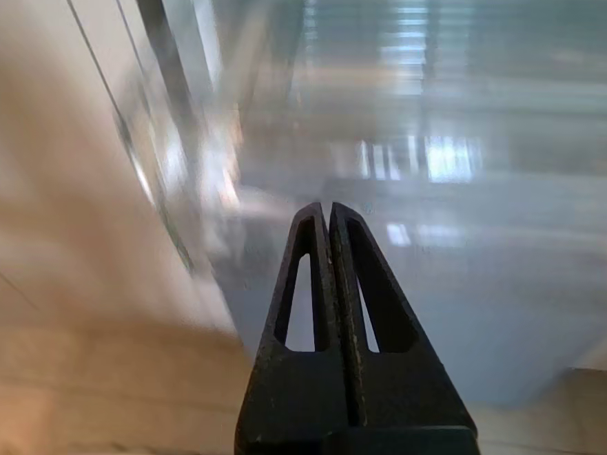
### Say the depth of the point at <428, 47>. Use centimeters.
47.0 cm

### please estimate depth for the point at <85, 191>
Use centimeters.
67.8 cm

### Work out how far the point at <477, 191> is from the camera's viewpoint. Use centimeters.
48.0 cm

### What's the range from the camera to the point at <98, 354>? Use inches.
45.9 in

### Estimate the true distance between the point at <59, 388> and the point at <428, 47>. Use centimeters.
115.5 cm

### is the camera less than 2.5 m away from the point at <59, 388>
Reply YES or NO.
YES

